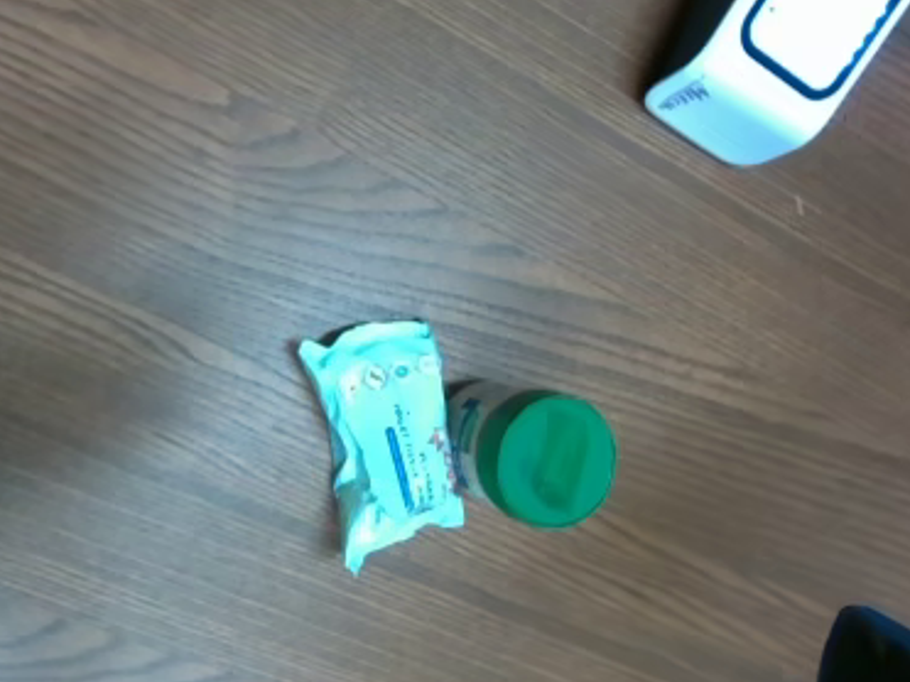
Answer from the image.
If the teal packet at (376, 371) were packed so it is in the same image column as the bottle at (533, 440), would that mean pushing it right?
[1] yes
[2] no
1
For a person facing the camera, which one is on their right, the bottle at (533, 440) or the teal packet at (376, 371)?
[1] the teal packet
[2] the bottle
1
